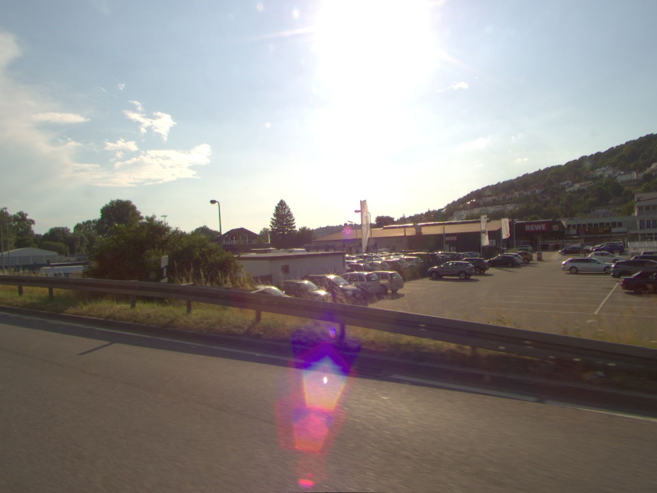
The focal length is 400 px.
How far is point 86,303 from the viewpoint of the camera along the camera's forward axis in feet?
35.2

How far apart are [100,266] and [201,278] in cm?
384

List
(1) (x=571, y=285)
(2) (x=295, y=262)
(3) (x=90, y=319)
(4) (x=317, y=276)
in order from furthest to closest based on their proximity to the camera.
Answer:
(1) (x=571, y=285) → (2) (x=295, y=262) → (4) (x=317, y=276) → (3) (x=90, y=319)

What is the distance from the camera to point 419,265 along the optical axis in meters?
41.0

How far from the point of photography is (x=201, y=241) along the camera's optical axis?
14305mm

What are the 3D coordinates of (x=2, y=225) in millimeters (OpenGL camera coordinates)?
(-22740, 1391, -28676)

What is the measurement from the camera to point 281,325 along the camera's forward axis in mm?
7014

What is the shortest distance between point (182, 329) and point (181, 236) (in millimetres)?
9191

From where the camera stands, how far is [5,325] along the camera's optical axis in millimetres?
8860

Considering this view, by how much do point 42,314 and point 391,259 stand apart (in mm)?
33492

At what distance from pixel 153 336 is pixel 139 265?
644 cm

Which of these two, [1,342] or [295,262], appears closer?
[1,342]

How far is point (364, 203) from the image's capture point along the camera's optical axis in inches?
1291

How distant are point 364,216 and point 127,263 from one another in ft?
71.0

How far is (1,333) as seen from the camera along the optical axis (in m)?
7.93

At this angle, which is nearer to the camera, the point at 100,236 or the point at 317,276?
the point at 100,236

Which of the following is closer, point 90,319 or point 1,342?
point 1,342

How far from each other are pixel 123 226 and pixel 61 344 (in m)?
8.71

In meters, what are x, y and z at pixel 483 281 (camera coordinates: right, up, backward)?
(13.63, -2.96, -34.96)

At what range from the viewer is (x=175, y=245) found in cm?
1568

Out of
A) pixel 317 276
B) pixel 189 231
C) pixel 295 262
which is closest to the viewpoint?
pixel 189 231

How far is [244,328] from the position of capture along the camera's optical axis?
710 centimetres

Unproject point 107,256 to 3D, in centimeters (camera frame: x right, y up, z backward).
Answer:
(-750, -31, -1386)
